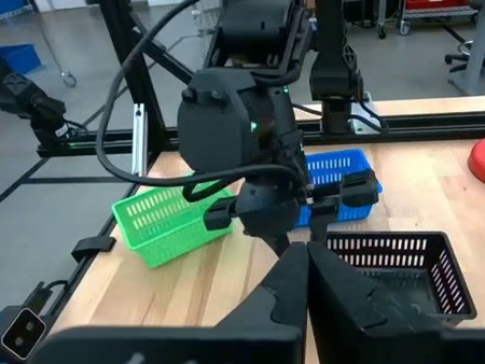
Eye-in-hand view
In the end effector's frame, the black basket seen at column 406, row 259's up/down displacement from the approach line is 16.2 cm down.
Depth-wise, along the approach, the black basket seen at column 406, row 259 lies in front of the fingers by 26.9 cm.
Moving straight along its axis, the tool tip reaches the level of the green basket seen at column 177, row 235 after 30.7 cm.
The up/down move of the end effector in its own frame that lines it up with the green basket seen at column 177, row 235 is 15.0 cm down.
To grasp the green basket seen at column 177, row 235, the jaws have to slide left.
